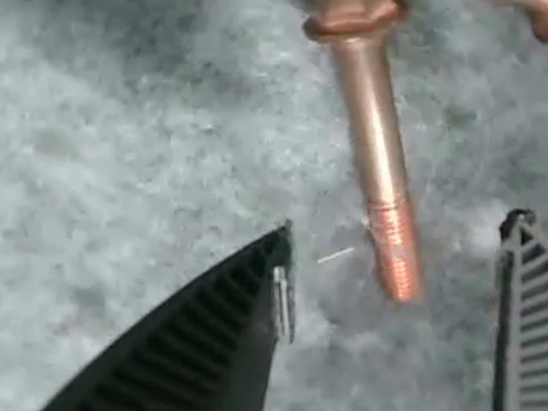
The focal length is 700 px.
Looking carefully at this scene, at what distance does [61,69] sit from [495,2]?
0.088m

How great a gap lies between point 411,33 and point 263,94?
0.110ft

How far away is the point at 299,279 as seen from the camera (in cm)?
16.0

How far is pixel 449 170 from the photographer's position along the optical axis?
156 mm

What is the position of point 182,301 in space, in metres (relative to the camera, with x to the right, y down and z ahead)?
(-0.014, 0.015, 0.114)

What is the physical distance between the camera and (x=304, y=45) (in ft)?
0.461

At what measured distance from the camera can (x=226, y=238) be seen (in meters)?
0.154

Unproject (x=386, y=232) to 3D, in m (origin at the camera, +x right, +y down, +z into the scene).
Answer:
(0.025, 0.006, 0.153)

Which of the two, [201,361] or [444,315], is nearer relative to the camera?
[201,361]

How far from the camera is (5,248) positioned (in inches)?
5.82

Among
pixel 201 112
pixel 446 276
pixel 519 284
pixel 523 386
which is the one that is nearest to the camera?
pixel 523 386

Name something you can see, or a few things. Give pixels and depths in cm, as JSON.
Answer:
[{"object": "copper bolt", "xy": [372, 133], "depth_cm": 14.1}]

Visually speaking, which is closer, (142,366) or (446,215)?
(142,366)

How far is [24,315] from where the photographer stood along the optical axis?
0.505 ft

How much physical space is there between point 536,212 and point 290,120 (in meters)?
0.065

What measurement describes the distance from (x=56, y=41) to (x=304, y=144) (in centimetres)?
5.3

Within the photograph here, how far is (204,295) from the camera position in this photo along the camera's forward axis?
0.116 metres

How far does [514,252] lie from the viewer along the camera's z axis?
0.115 metres
